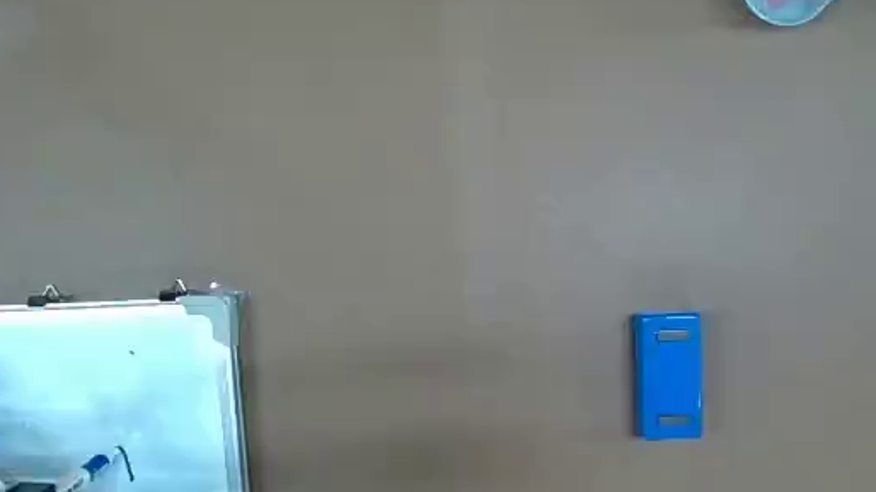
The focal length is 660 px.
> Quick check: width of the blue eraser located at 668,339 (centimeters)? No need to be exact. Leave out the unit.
6
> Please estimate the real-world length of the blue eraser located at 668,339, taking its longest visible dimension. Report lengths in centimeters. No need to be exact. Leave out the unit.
11
